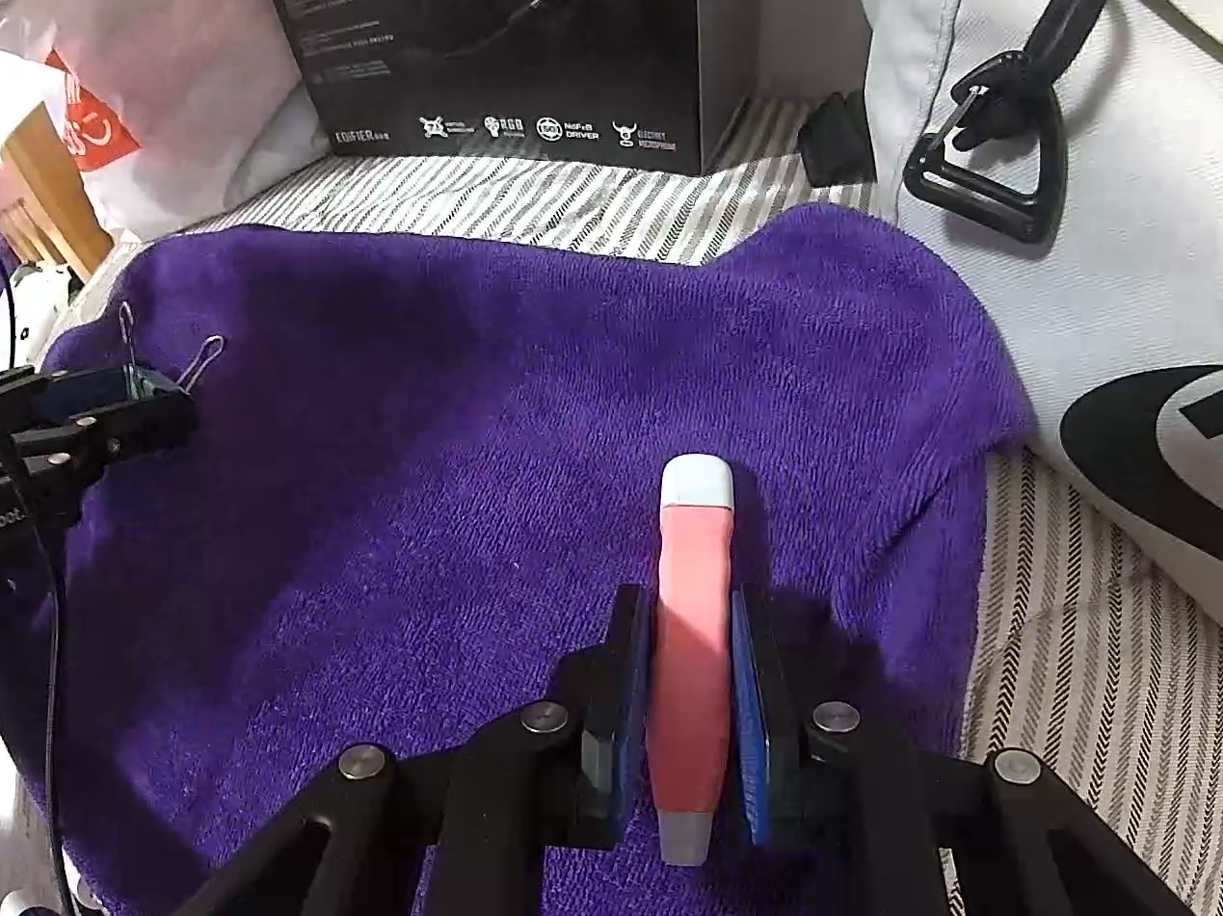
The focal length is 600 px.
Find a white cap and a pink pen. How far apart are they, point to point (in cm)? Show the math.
White cap: at (697, 477), depth: about 13.4 cm
Pink pen: at (686, 712), depth: about 10.6 cm
Difference in the image plane: about 4.4 cm
Depth difference = 13.4 - 10.6 = 2.8 cm
Total distance = sqrt(difference in the image plane^2 + depth difference^2) = sqrt(4.4^2 + 2.8^2) = 5.2 cm
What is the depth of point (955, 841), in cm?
6.3
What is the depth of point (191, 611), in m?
0.13
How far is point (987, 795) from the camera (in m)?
0.06
